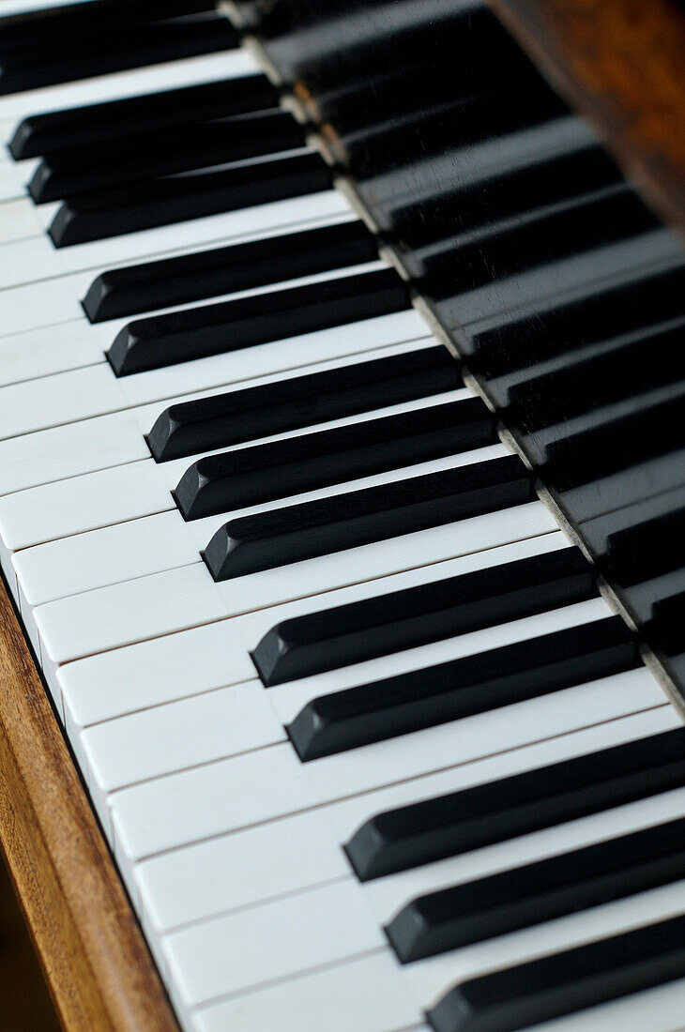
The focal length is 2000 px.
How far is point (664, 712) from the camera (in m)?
0.466
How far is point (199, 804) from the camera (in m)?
0.447
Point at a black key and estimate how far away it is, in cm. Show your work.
Location: (463, 688)
Edge pixels: (289, 734), (635, 641)
Apparent span = √((635 - 289)² + (734 - 641)²) = 358 px
True span ≈ 8.3 cm
Depth = focal length · true span / apparent span = 2000 · 8.3 / 358 = 46.4 cm
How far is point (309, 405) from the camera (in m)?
0.527
